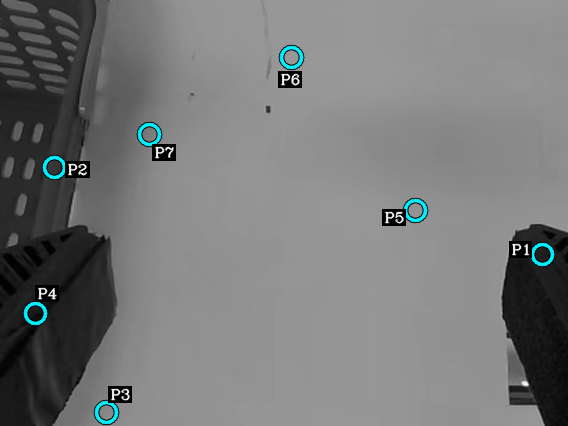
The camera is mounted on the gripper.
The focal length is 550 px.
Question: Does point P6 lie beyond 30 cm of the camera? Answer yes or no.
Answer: yes

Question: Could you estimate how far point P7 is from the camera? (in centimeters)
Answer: 41.0 cm

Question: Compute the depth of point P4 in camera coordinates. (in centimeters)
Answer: 9.1 cm

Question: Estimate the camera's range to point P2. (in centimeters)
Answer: 34.0 cm

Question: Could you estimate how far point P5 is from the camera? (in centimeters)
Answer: 41.1 cm

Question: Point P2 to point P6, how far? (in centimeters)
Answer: 19.9 cm

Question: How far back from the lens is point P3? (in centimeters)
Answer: 35.7 cm

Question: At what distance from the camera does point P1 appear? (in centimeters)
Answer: 9.8 cm

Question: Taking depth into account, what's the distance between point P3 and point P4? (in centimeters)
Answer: 29.6 cm

